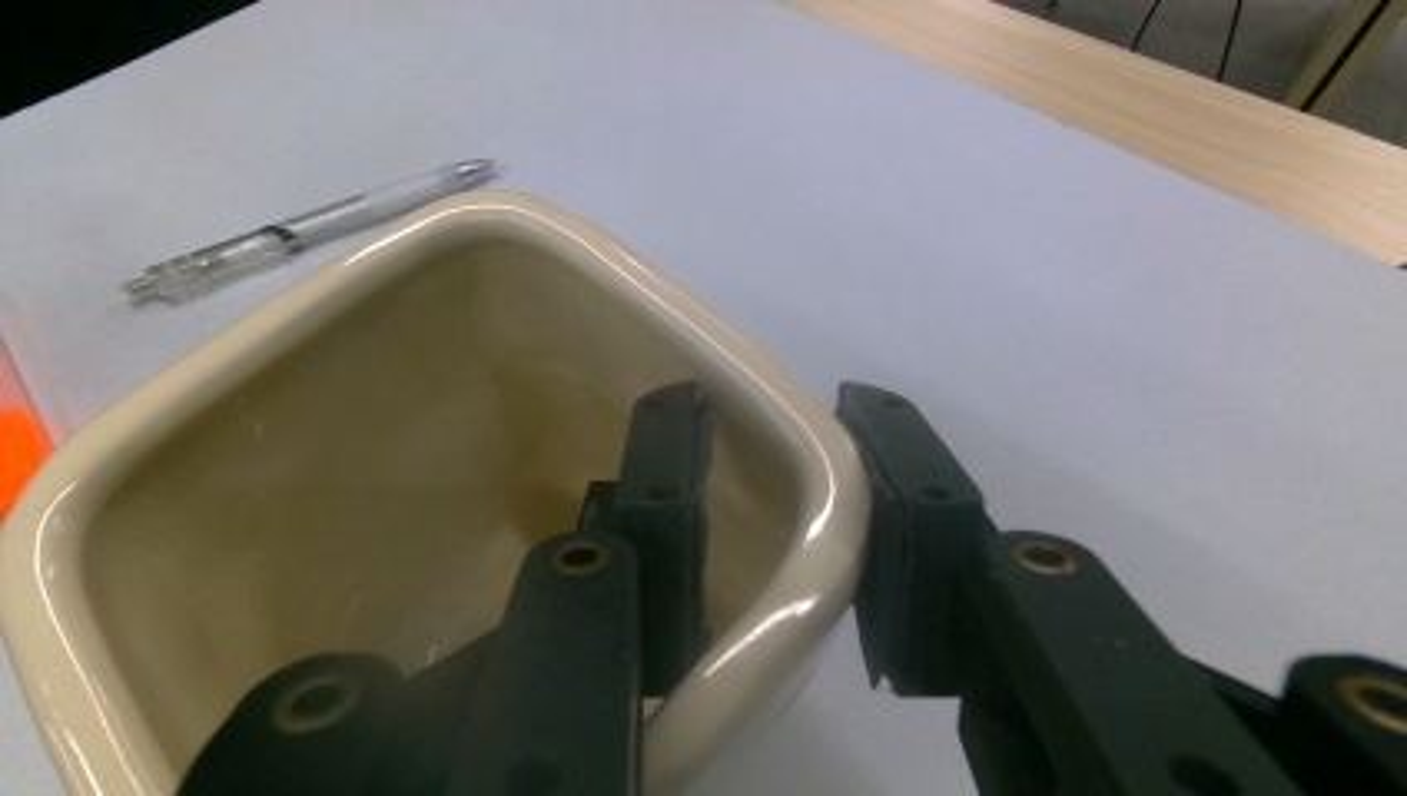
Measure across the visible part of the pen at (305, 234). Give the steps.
Physical size ≈ 14.8 cm
Opposite edges: (131, 296), (494, 168)
Size in pixels = √((494 − 131)² + (296 − 168)²) = 385 px
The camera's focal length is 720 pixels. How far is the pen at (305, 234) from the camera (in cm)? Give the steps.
Distance = focal length × physical size ÷ size in pixels = 720 × 14.8 ÷ 385 = 27.7 cm
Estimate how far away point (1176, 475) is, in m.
0.21
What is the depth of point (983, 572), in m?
0.07
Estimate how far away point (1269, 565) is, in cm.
19.7
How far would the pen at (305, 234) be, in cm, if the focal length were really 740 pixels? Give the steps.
Distance = focal length × physical size ÷ size in pixels = 740 × 14.8 ÷ 385 = 28.4 cm
